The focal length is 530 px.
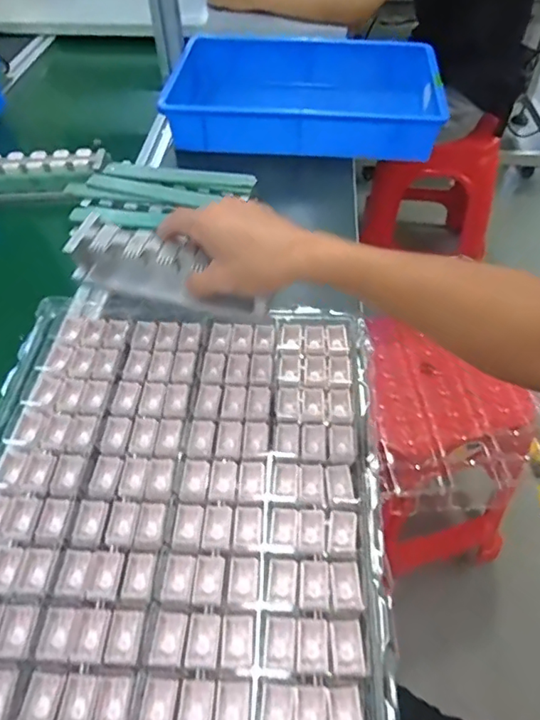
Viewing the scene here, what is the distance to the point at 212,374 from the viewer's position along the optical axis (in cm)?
53.2

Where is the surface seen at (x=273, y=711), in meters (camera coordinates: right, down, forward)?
(0.002, 0.235, 0.348)

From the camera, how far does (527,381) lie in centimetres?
38.0

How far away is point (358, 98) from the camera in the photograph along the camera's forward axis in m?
1.00

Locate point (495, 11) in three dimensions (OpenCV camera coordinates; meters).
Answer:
(0.518, -0.802, 1.214)

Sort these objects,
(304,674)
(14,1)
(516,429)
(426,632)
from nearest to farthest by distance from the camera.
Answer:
(304,674) → (516,429) → (426,632) → (14,1)

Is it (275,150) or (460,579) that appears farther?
(460,579)

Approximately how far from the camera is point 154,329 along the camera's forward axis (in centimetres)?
57.5

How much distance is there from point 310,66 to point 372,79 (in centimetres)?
11.8

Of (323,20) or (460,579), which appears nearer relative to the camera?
(460,579)

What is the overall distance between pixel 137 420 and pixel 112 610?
0.17m

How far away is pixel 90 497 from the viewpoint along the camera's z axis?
44.9cm

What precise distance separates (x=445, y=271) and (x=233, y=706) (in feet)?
1.09

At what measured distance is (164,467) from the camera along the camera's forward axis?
466mm

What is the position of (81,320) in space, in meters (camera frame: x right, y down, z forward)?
(-0.206, -0.043, 0.583)

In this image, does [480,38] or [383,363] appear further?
[480,38]

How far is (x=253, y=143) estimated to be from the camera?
830 mm

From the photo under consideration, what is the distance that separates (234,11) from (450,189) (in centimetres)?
91.6

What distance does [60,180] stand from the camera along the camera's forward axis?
0.78 metres

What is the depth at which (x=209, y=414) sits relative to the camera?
19.83 inches

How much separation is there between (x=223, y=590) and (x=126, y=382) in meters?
0.23

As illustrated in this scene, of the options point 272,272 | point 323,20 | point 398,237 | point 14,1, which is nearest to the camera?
point 272,272

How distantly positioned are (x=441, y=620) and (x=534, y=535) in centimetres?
31.1
